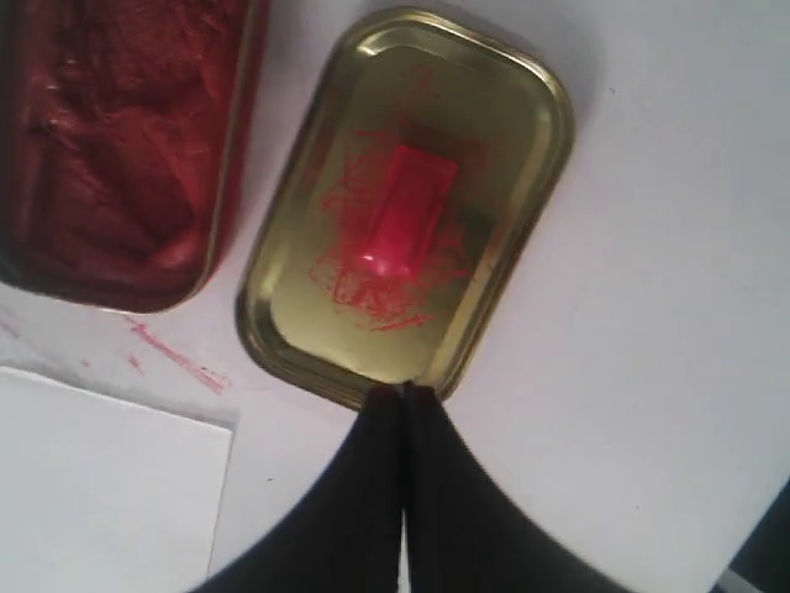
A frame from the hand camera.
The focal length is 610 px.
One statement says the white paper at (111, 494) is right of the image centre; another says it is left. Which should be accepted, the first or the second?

The second.

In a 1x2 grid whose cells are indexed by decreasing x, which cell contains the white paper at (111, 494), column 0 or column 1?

Column 1.

